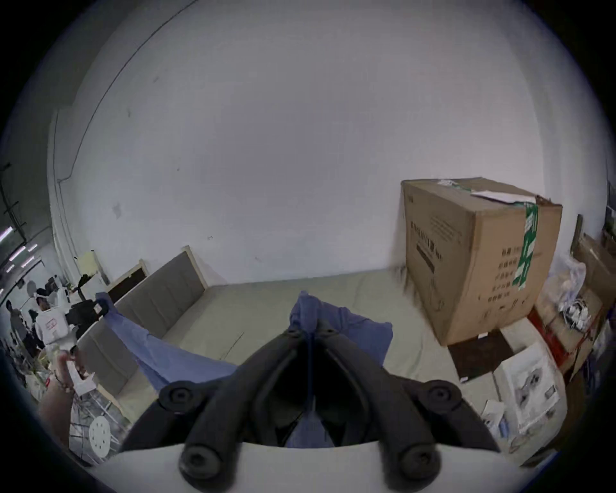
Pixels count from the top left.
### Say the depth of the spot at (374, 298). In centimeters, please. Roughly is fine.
83 cm

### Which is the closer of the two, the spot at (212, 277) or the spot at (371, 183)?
the spot at (371, 183)

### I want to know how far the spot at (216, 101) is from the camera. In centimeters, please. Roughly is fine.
77 cm

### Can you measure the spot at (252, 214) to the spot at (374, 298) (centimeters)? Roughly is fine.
83 cm

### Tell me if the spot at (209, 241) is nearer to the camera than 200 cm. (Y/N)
Y

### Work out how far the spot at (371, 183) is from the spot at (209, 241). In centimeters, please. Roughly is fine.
112 cm

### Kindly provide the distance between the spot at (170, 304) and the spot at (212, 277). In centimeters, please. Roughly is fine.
43 cm

